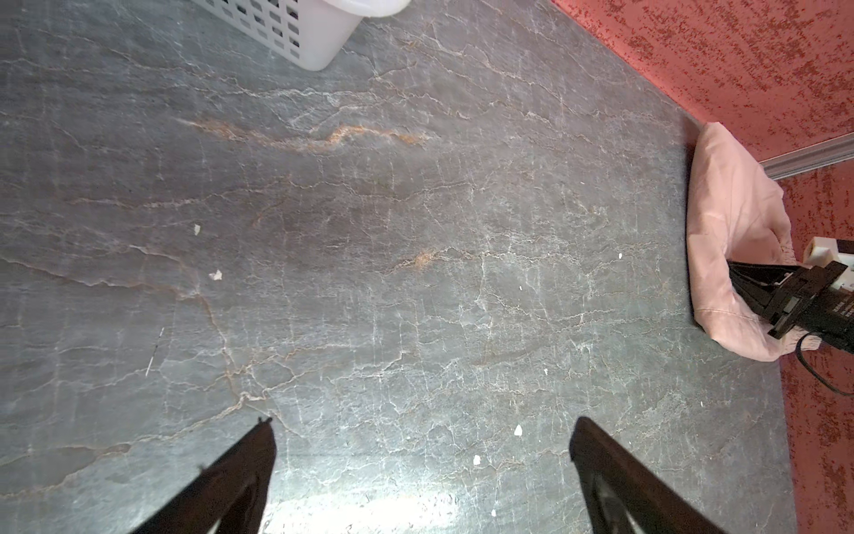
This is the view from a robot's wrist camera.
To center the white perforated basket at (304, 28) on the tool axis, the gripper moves 6.8cm to the left and 12.5cm up.
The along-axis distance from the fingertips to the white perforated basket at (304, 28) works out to 15.7cm.
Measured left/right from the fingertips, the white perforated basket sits 6.8cm to the left.
